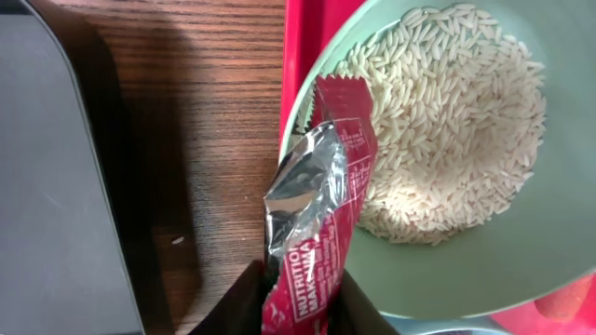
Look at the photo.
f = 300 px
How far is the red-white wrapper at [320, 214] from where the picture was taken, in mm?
About 61 millimetres
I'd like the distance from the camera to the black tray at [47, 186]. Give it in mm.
About 120 millimetres
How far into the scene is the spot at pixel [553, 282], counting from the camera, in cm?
About 10.1 centimetres
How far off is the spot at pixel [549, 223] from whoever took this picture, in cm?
About 11.2 centimetres
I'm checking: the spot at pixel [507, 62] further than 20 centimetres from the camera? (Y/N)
N
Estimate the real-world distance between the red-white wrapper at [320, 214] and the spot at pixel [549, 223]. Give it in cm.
About 10.4 centimetres
